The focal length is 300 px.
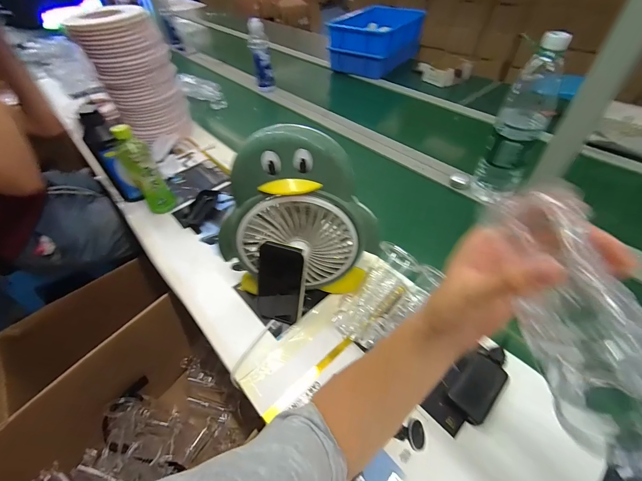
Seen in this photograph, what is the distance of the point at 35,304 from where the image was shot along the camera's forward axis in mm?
1117

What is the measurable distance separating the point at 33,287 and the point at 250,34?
118.2 centimetres

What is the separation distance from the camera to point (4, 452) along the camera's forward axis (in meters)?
0.557

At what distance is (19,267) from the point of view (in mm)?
936

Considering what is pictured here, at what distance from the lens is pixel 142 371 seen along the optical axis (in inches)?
29.80

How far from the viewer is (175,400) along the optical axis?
865 mm

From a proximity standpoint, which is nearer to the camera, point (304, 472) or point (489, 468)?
point (304, 472)

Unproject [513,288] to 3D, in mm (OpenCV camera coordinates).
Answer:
(119, 29, 185)

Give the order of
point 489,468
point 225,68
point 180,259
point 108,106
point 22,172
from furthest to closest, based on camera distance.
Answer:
point 225,68 → point 108,106 → point 22,172 → point 180,259 → point 489,468

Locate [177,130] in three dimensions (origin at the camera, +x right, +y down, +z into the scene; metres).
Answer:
(-0.436, -0.336, 0.915)

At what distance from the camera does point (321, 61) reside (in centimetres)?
129.4

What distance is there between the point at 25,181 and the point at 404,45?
136.9 centimetres

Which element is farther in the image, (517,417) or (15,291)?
(15,291)

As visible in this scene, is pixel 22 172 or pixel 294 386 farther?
pixel 22 172

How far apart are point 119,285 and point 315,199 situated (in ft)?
3.226

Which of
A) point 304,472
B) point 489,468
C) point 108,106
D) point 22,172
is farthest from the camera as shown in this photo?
point 108,106

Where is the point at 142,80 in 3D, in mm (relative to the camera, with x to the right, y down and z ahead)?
(-489, -439, 825)

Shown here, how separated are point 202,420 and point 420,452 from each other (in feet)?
2.001

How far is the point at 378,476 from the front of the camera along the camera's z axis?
37.1 centimetres

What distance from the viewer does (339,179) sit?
41.3 cm

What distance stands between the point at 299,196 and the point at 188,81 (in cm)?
100.8

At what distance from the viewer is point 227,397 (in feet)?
2.625

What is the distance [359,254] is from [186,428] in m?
0.661
